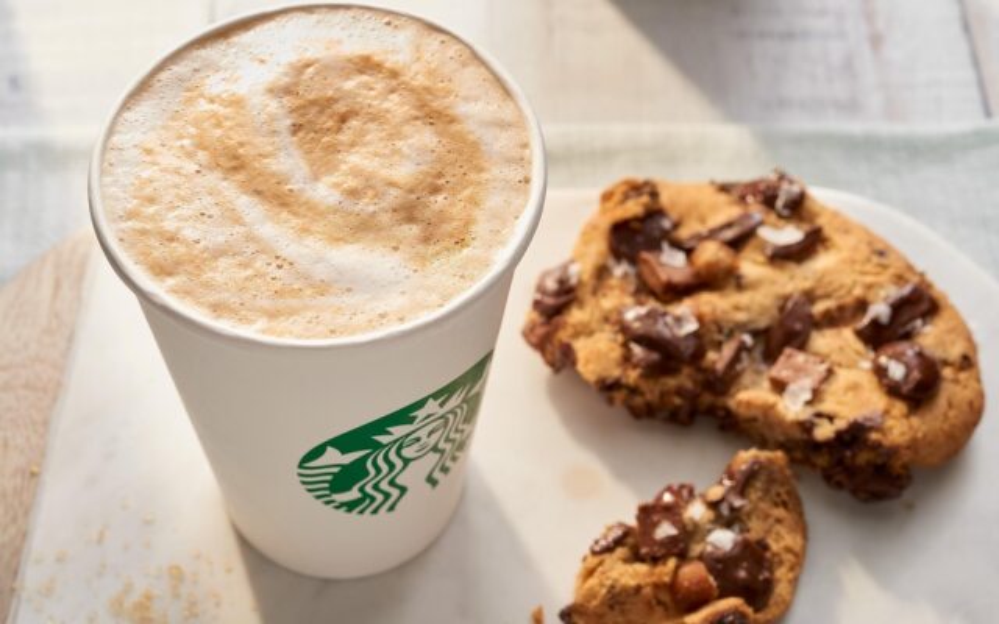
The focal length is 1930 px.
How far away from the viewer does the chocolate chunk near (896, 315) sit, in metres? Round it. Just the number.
0.41
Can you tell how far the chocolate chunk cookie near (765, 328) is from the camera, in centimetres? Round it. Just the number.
41
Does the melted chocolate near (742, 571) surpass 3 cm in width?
No.
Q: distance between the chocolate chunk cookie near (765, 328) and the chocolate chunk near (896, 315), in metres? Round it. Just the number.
0.03
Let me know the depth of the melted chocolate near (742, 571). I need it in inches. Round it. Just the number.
15
